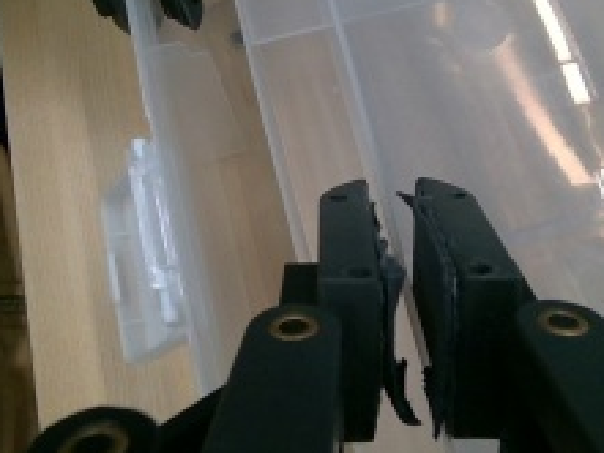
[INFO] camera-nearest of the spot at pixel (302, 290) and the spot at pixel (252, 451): The spot at pixel (252, 451)
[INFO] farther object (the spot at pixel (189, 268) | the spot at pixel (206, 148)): The spot at pixel (206, 148)
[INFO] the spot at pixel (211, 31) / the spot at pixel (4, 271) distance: 16.5 centimeters
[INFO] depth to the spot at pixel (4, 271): 31.5 centimeters
